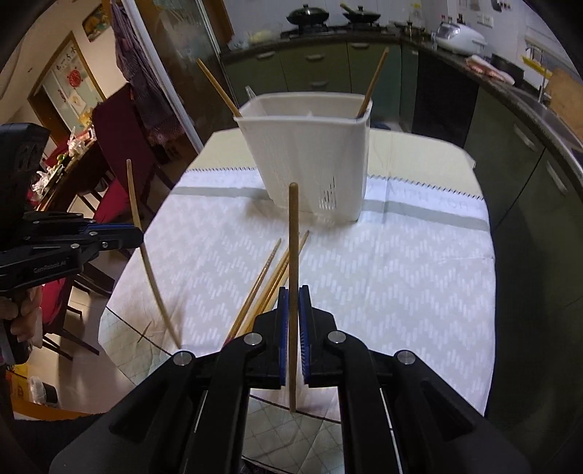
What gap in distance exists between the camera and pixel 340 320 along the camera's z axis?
0.775 ft

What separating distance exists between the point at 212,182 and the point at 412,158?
38.6 centimetres

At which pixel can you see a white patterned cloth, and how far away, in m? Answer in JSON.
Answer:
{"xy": [400, 274], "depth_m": 0.248}

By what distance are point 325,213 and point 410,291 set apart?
0.509ft

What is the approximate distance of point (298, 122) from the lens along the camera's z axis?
7.42 inches

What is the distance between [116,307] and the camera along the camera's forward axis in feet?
1.014

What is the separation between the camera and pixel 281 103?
0.235 meters

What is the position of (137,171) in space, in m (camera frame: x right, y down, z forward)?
(-0.844, -0.385, 1.000)

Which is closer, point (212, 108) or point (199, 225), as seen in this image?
point (199, 225)

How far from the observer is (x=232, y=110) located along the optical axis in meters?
0.207

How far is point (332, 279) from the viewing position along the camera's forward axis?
265mm

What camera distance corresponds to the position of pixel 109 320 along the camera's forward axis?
29.7cm

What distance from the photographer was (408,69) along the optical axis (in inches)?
40.14

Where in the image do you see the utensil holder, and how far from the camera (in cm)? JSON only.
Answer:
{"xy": [310, 153], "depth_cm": 22.0}

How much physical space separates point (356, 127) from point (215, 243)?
257 millimetres

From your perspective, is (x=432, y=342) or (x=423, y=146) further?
(x=423, y=146)

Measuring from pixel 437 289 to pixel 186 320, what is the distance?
1.080 feet

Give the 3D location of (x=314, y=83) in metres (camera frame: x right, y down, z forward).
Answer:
(0.183, -1.157, 1.349)

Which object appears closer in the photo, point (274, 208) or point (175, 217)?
point (274, 208)
